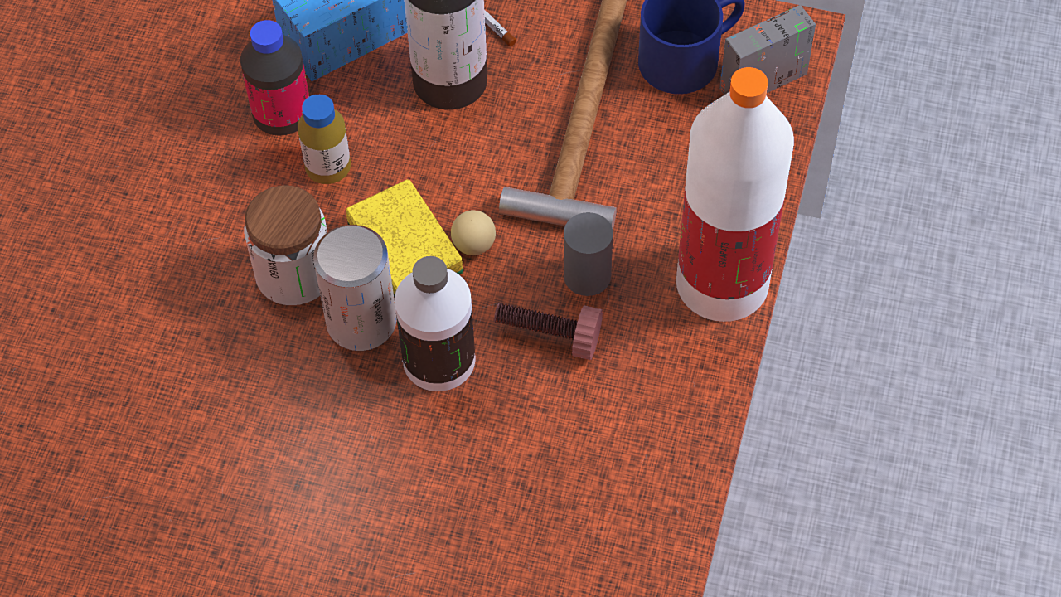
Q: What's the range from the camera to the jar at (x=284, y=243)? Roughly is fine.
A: From the lens, the jar at (x=284, y=243) is about 1.8 meters away.
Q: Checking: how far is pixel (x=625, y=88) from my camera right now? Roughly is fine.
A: Along the camera's viewing axis, pixel (x=625, y=88) is 2.0 meters out.
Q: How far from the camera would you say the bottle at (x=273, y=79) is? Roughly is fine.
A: In camera coordinates, the bottle at (x=273, y=79) has a depth of 1.9 meters.
